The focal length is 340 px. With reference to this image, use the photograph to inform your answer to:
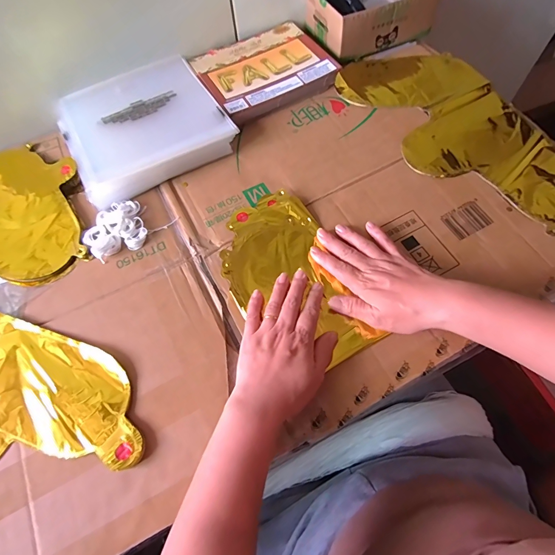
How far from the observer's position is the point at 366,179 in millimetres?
461

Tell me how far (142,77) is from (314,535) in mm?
711

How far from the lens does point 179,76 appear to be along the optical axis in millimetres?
555

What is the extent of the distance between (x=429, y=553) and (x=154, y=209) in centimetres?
48.3

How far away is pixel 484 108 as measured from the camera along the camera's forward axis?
0.501 m

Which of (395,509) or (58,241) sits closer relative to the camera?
(395,509)

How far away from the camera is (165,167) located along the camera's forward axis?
0.468 metres

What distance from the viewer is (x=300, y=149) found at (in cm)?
49.2

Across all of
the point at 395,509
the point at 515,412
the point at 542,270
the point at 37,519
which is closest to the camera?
the point at 37,519

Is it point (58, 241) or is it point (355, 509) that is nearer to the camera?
point (355, 509)

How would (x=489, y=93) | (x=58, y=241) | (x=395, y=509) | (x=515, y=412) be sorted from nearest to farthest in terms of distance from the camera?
(x=395, y=509)
(x=58, y=241)
(x=489, y=93)
(x=515, y=412)

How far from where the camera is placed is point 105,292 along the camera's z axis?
0.414 m

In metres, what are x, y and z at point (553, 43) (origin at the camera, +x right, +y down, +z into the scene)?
(1.120, -0.949, 1.368)

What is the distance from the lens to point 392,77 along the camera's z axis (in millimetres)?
549

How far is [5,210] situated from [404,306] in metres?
0.543

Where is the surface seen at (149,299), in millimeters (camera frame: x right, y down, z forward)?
(-154, 27, 406)

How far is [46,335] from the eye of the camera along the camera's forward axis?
1.262 ft

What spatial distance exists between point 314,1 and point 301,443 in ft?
2.186

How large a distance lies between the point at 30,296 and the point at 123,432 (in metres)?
0.217

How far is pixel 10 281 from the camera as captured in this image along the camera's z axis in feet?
1.392

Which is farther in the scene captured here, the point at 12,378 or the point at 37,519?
the point at 12,378

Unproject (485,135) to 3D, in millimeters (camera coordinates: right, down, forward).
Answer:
(296, -202, 481)

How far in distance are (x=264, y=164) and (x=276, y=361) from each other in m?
0.291
